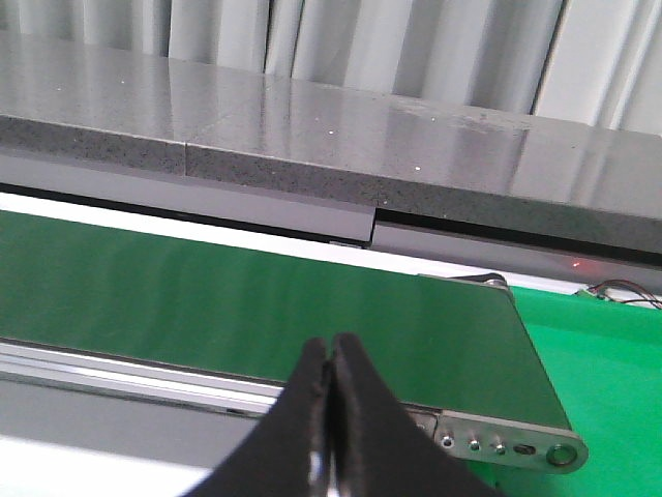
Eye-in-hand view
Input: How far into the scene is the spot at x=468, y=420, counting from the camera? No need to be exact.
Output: 27 cm
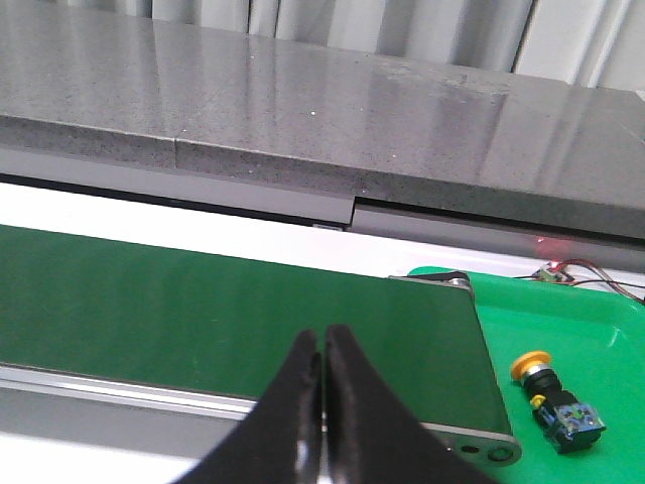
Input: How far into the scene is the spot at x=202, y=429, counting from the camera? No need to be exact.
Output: 38 cm
